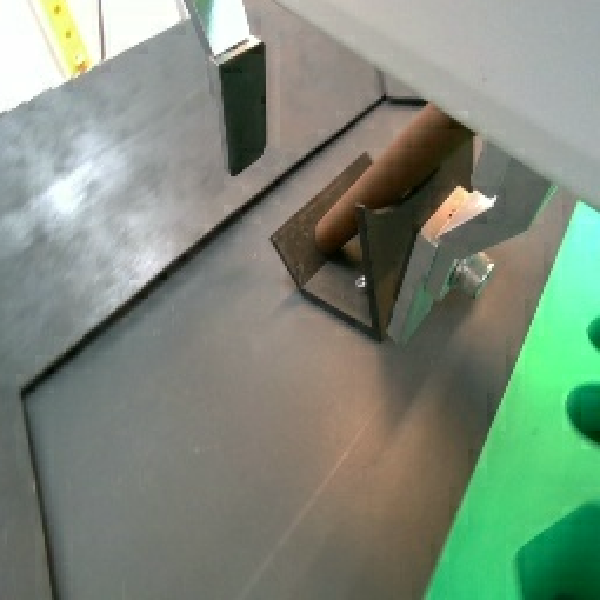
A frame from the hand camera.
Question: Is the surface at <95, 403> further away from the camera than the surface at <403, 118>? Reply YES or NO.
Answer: NO

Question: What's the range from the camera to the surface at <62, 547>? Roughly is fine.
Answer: 0.21m

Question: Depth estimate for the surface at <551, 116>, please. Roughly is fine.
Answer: 0.06m

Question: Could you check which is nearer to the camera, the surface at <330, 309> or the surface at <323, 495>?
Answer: the surface at <323, 495>

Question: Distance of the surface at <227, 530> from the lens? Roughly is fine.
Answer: 0.19m

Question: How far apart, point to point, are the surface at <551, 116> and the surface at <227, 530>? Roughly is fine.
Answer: 0.19m

